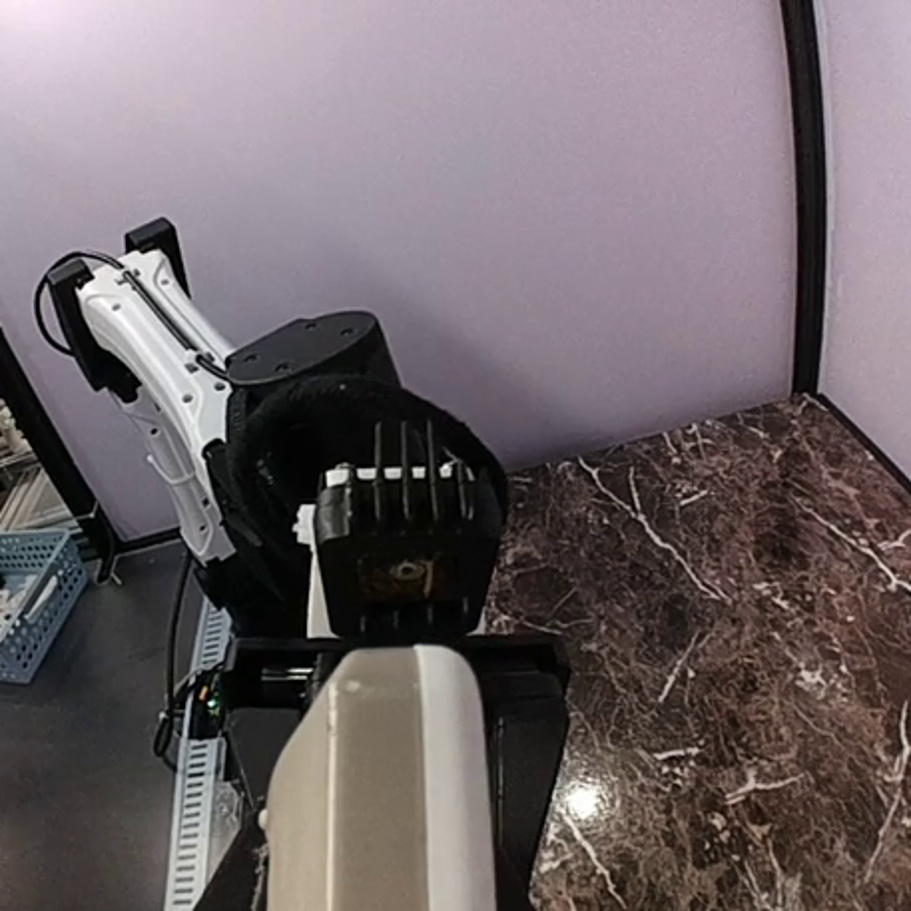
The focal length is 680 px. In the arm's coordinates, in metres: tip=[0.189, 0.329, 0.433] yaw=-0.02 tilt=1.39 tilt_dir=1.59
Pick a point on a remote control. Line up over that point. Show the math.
Remote control: at (379, 818)
Going straight down, the gripper lands: below the image
Gap right in the image ≈ 0.010 m
Gap up in the image ≈ -0.017 m, ignoring height (the point only appears above the landing spot because of the viewpoint)
Image right, in the arm's axes = (cos(yaw), sin(yaw)) = (cos(-0.02), sin(-0.02)) = (1.000, -0.020)
Image up, in the arm's axes = (-sin(yaw), cos(yaw)) = (0.020, 1.000)
Move = gap right · image right + gap up · image up = 0.010 · (1.000, -0.020) + (-0.017) · (0.020, 1.000) = (0.010, -0.017) m
Target = tip + move = (0.189, 0.329) + (0.010, -0.017) = (0.199, 0.312) m
Distance to move = √(0.010² + (-0.017)²) = 0.01972 m
Already lined up (within 0.02 m)? 0.01972 < 0.02, so yes
